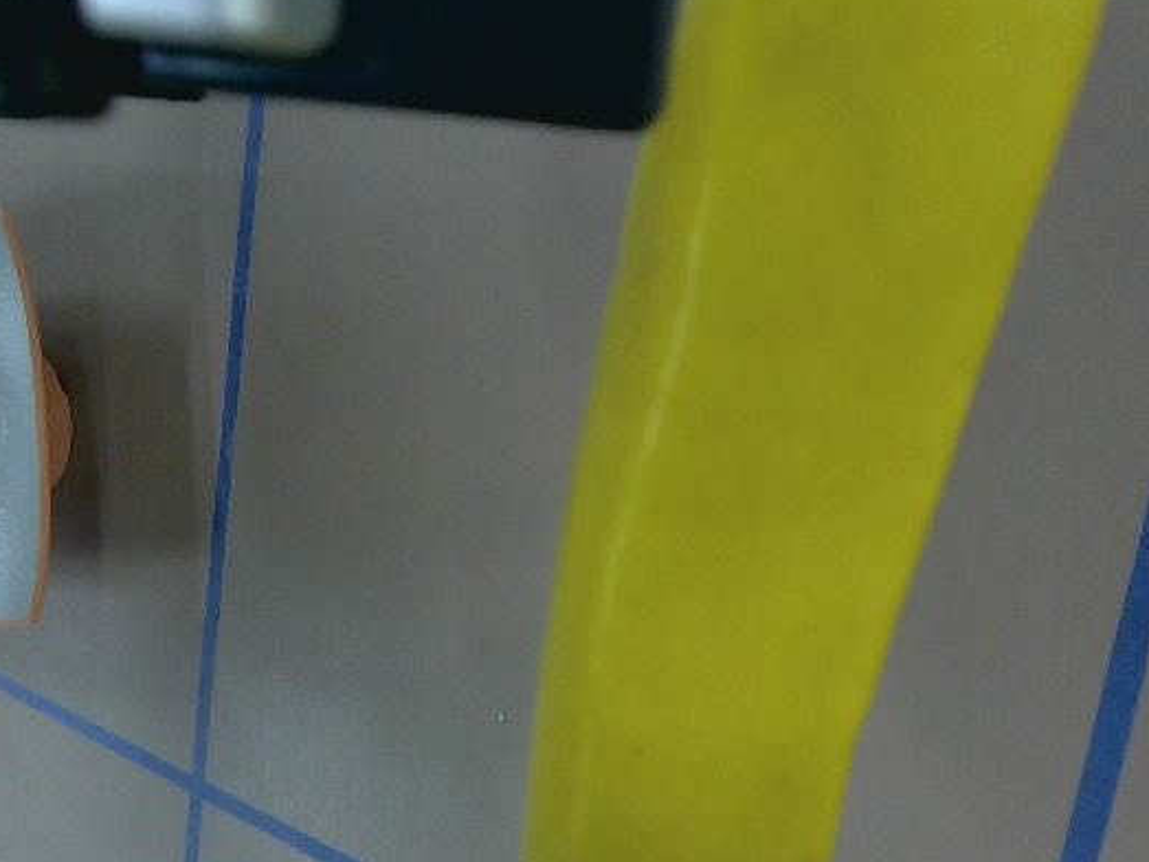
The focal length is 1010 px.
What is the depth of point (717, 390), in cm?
10.2
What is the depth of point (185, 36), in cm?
6.9
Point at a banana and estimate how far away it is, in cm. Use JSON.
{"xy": [853, 144], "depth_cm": 9.7}
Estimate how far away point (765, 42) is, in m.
0.10
